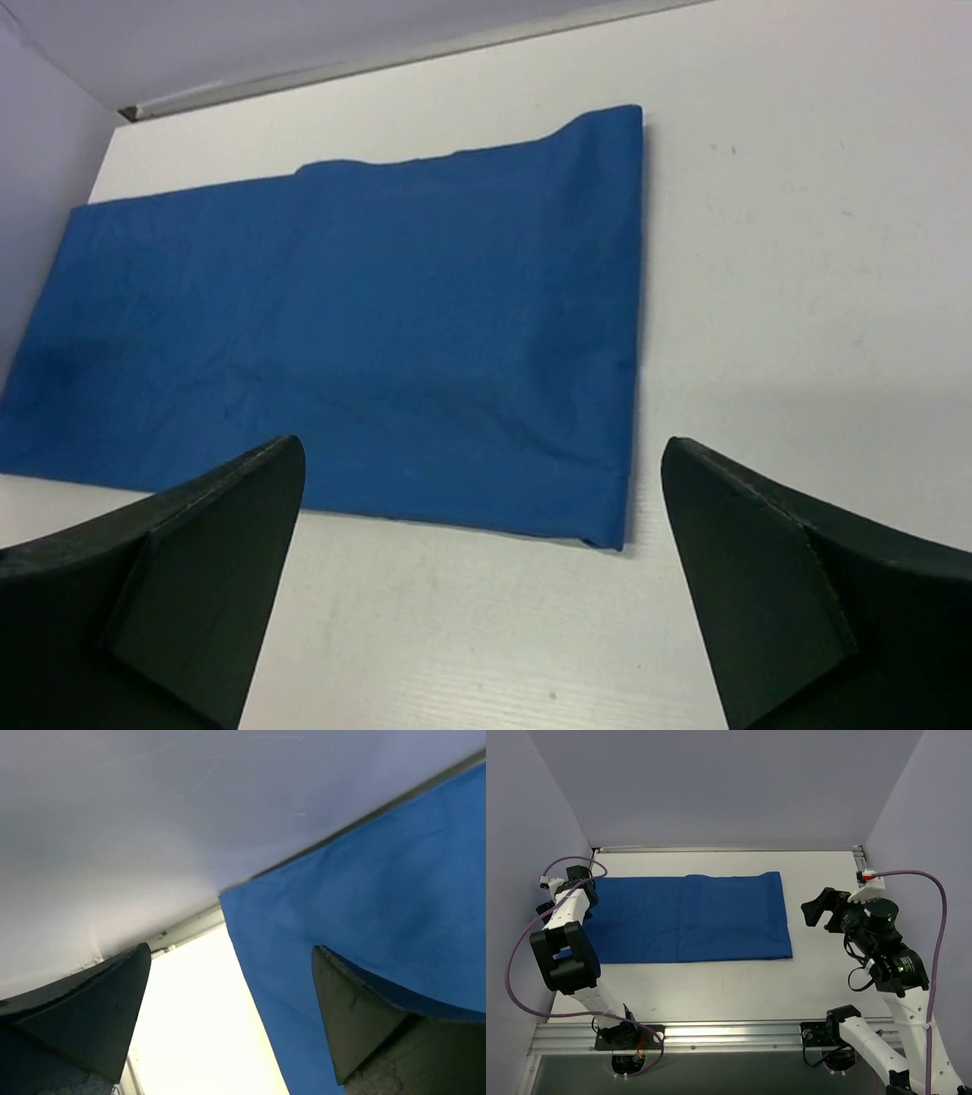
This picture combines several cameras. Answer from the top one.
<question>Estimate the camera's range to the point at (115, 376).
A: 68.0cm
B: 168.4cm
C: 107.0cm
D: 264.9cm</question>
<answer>A</answer>
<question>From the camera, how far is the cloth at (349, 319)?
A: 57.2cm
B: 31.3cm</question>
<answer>A</answer>
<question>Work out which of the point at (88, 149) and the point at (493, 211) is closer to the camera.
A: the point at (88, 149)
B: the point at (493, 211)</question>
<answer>B</answer>
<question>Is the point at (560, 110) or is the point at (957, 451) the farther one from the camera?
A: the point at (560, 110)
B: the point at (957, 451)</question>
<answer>A</answer>
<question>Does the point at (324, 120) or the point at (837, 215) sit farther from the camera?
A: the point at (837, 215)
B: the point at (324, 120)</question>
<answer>B</answer>
